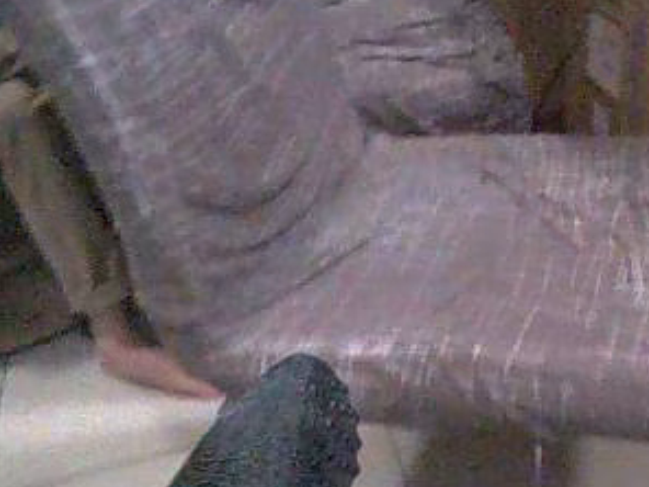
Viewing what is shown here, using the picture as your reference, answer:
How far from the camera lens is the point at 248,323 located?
2.397 feet

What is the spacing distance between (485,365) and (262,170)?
27.8 cm

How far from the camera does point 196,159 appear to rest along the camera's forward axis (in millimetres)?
720

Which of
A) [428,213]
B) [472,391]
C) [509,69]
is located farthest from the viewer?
[509,69]

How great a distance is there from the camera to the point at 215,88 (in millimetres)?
766

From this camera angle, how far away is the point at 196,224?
0.708 meters

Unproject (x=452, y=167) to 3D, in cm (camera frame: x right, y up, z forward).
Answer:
(12.8, 7.5, 89.2)

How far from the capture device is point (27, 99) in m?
1.109

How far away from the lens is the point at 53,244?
47.27 inches

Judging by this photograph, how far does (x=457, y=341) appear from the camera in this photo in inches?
26.10

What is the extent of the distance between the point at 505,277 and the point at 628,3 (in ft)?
2.107

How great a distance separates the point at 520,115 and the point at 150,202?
545mm

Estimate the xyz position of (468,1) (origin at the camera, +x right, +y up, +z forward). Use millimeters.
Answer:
(201, 335, 1256)

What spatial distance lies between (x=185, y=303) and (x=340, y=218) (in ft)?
0.655

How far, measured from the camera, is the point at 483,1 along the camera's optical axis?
1269 millimetres

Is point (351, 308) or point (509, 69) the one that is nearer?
point (351, 308)

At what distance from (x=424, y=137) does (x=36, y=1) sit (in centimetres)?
44.7

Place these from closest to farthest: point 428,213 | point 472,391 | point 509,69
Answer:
point 472,391, point 428,213, point 509,69

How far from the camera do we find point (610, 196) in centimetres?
79.6

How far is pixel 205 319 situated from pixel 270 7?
0.313m

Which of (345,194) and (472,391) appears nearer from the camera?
(472,391)

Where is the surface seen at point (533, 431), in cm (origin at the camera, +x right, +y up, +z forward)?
(15.4, -13.9, 64.0)
